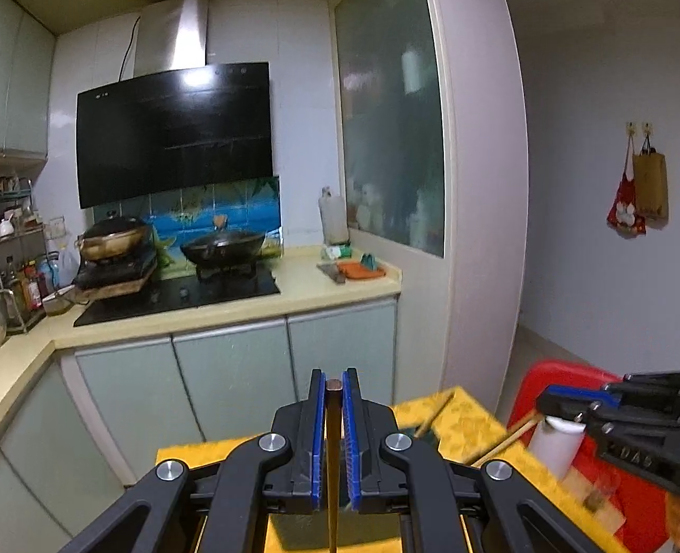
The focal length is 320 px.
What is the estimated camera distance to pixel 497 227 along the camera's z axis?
83.3cm

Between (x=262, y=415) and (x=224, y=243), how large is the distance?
1.990 ft

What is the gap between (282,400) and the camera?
1050 mm

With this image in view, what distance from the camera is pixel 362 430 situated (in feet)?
0.270

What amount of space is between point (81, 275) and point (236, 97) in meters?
0.898

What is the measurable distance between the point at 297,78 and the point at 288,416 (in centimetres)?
156.6

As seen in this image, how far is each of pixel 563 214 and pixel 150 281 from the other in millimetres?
2347

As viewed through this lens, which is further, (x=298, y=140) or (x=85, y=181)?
(x=298, y=140)

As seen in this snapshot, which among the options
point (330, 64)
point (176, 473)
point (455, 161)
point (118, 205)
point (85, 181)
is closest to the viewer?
point (176, 473)

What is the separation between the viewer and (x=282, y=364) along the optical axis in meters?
1.015

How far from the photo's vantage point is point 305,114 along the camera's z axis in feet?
4.488

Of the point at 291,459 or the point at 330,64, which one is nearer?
the point at 291,459

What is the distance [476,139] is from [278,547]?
3.113ft

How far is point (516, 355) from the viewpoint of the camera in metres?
1.943

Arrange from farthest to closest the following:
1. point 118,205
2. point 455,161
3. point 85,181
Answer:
point 118,205 → point 85,181 → point 455,161

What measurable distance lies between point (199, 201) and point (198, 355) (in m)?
0.720

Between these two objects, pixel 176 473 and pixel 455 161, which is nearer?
pixel 176 473

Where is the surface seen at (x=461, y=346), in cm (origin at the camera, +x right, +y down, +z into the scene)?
(36.2, 20.2, 89.9)

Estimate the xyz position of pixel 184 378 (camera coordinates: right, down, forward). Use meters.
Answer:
(-0.495, 0.318, 0.910)

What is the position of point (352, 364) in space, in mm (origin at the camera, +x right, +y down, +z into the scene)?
(43, 307, 1109)

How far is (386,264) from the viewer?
3.768 feet

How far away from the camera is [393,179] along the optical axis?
1.060 metres

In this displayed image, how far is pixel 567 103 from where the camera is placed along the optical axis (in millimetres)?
1464
